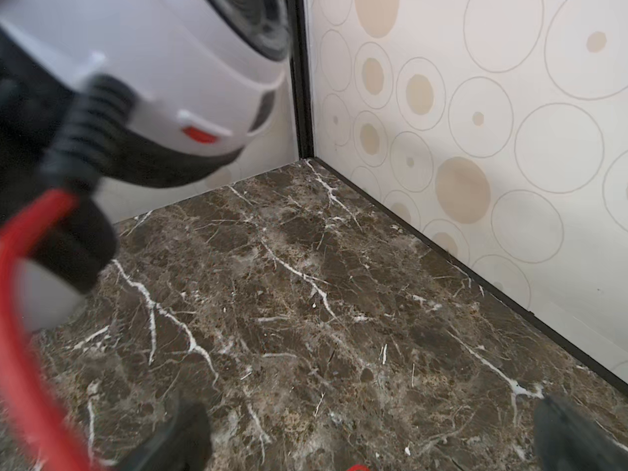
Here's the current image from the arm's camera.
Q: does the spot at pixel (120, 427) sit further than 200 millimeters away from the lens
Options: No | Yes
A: Yes
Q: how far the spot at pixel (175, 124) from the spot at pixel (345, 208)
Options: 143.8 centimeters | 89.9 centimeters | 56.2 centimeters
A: 56.2 centimeters
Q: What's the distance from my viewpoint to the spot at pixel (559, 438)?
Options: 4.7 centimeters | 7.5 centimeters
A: 7.5 centimeters
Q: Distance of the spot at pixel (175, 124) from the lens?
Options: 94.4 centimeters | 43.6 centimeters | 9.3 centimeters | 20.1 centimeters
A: 9.3 centimeters
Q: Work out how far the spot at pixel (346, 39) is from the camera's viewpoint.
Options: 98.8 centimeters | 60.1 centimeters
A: 60.1 centimeters
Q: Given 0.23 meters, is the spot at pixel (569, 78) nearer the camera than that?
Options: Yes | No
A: No
